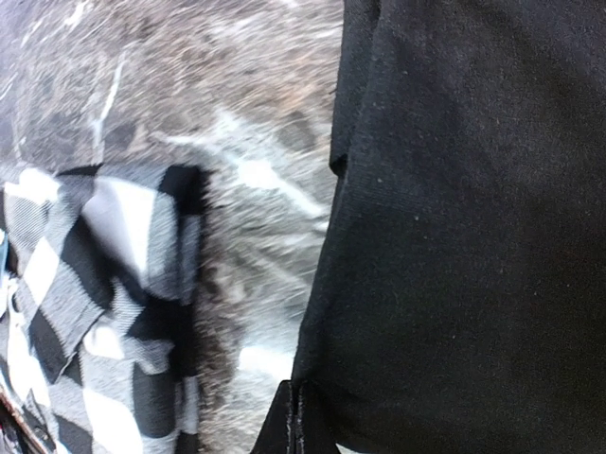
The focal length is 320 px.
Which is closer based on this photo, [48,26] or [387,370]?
[387,370]

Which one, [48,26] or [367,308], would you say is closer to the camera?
[367,308]

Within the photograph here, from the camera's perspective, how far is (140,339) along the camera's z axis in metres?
0.109

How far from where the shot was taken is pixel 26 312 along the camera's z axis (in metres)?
0.126

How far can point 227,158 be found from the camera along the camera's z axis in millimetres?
128

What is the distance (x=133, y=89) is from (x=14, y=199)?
85 mm

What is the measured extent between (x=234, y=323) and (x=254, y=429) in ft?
0.181

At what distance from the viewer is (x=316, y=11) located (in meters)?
0.112

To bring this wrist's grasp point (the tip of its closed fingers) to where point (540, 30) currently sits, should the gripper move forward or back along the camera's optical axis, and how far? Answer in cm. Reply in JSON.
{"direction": "back", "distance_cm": 1.7}

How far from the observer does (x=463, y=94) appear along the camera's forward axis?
89mm

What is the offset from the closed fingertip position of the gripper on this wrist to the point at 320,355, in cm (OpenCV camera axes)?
(0.8, -0.9, 0.9)

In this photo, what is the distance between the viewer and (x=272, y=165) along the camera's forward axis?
0.400 ft

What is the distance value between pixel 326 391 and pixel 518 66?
130 mm

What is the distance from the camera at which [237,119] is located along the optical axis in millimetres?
126

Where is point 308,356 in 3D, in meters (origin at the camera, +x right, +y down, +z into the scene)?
(0.005, 0.043, 0.104)

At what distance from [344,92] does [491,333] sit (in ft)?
0.313

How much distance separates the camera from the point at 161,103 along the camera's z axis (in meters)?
0.141

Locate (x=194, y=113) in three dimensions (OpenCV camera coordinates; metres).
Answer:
(-0.044, -0.051, 0.134)

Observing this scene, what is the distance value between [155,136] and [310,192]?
0.083 m

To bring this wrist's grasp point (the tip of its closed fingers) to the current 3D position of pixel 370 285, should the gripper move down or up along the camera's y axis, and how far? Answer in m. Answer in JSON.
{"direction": "up", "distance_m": 0.034}

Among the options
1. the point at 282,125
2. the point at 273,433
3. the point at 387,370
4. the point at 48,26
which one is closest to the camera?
the point at 273,433

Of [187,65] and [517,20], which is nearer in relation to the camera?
[517,20]

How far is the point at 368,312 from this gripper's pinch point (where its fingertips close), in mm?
35

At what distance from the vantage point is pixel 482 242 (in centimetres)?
9.0

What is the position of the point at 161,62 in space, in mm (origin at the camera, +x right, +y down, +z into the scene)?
(-67, -83, 140)

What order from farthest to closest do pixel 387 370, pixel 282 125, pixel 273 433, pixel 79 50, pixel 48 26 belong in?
pixel 48 26 > pixel 79 50 > pixel 282 125 > pixel 387 370 > pixel 273 433

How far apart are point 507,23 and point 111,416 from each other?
230 millimetres
